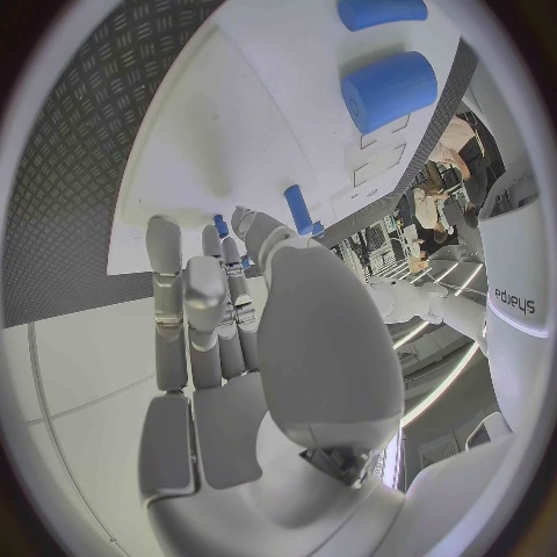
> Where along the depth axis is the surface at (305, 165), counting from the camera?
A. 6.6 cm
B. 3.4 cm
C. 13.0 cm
C
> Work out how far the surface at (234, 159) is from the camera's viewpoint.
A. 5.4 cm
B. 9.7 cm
B
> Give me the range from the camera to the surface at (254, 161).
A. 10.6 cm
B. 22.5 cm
A
